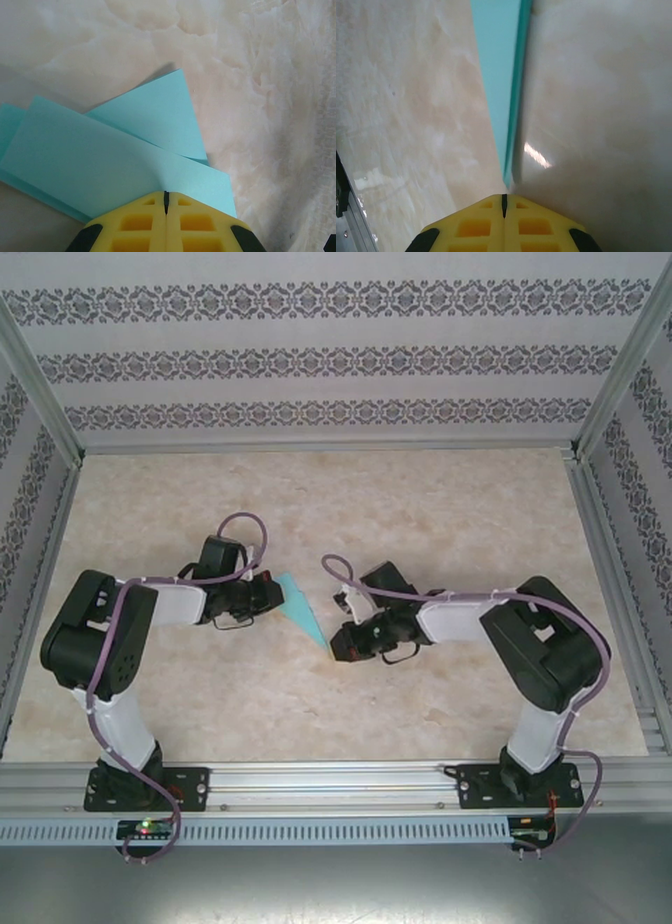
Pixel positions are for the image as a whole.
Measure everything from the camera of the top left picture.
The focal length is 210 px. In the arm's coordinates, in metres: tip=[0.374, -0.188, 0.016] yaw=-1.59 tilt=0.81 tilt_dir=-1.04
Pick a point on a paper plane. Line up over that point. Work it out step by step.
Paper plane: at (105, 157)
Spot straight below the gripper: (160, 200)
Gap right in the picture ≈ -0.027 m
Gap up in the picture ≈ 0.024 m
Picture right, in the arm's axes = (cos(yaw), sin(yaw)) = (cos(-1.59), sin(-1.59)) = (-0.019, -1.000)
Picture up, in the arm's axes = (-sin(yaw), cos(yaw)) = (1.000, -0.019)
Move = gap right * picture right + gap up * picture up = -0.027 * (-0.019, -1.000) + 0.024 * (1.000, -0.019) = (0.025, 0.027) m
New position = tip + move = (0.374, -0.188) + (0.025, 0.027) = (0.399, -0.161) m
Length of the move = sqrt(0.025^2 + 0.027^2) = 0.037 m
Lined up before the move (within 0.02 m)? 0.037 >= 0.02, so no
